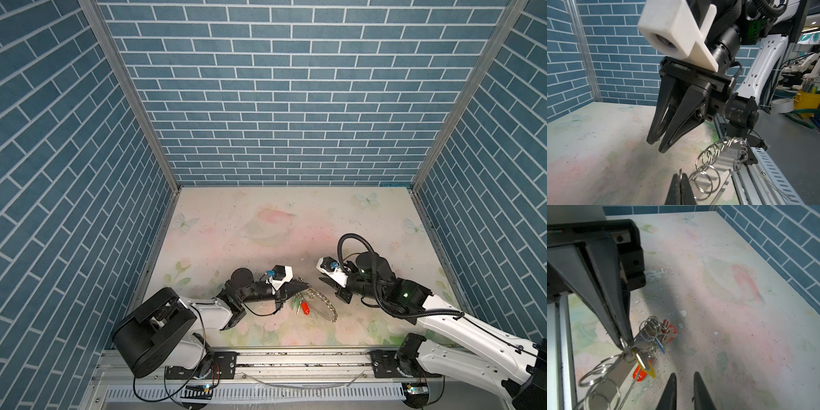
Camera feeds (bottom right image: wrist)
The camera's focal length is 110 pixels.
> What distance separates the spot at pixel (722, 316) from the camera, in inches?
Around 13.0in
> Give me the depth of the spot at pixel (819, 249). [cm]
Around 39.5cm
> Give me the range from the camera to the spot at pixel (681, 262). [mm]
Around 411mm
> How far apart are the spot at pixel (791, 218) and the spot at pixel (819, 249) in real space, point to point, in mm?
Around 143mm
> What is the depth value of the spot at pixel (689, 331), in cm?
Around 29.0cm
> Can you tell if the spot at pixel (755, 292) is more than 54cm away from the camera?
No
